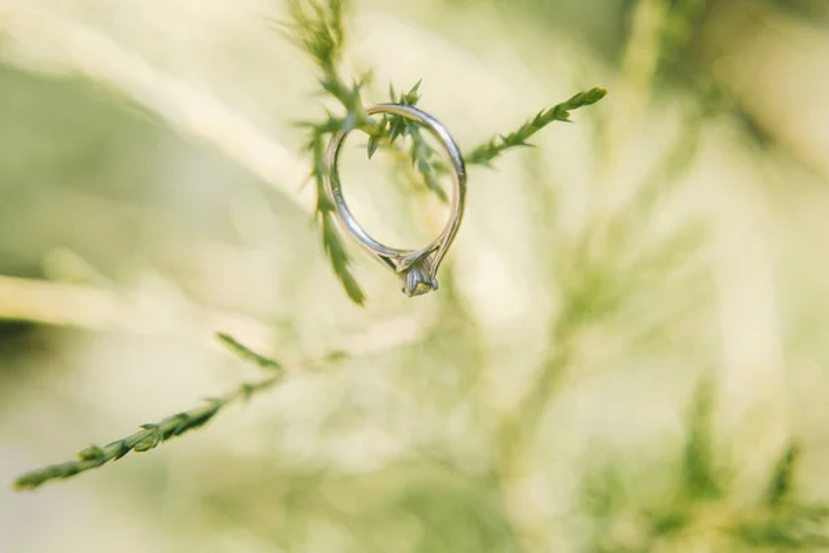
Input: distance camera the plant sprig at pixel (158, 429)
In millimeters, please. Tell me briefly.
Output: It's roughly 116 mm from the lens.
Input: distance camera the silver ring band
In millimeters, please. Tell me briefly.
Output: It's roughly 124 mm from the lens.
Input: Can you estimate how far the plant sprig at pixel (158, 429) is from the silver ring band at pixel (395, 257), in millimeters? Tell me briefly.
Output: 36 mm or so.
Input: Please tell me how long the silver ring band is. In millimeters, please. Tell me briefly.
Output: Around 24 mm long.
